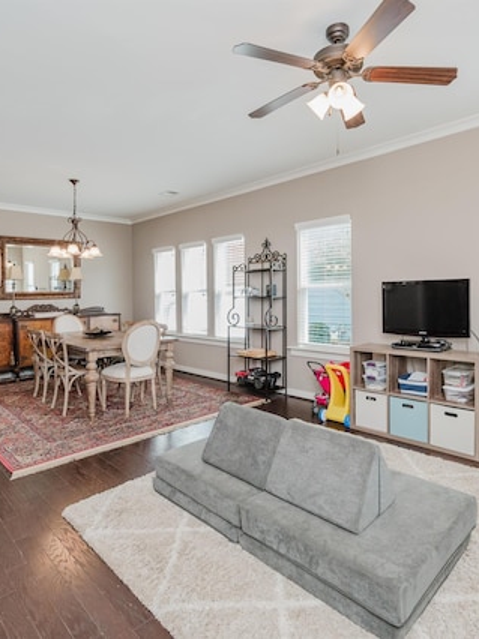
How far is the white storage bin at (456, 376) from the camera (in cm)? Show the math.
Edges: (442, 376), (473, 376)
Real size ≈ 26.5 cm
Size in the image = 473 - 442 = 31 px
Focal length ≈ 420 px
Depth = focal length × real size / size in the image = 420 × 26.5 / 31 = 359.0 cm
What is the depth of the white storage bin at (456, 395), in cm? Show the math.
Edges: (443, 393), (474, 393)
Real size ≈ 26.1 cm
Size in the image = 474 - 443 = 31 px
Depth = focal length × real size / size in the image = 420 × 26.1 / 31 = 353.6 cm
